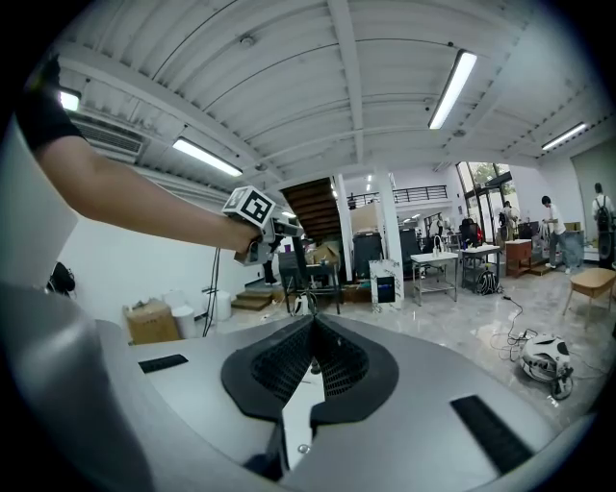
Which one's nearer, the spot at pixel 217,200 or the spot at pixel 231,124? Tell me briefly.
Closer: the spot at pixel 231,124

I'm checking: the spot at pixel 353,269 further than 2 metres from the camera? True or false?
True

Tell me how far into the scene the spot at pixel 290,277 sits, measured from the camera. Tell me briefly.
About 3.0 metres from the camera.

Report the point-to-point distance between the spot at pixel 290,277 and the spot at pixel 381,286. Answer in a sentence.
My estimate is 1.8 metres.

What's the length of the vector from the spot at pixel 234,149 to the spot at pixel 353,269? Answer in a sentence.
It's about 3.1 metres.

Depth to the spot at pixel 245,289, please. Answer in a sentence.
The spot at pixel 245,289 sits about 3.6 metres away.

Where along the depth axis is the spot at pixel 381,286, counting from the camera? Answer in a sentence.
That's 2.2 metres.

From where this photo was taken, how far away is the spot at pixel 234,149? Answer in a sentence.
Its depth is about 1.7 metres.

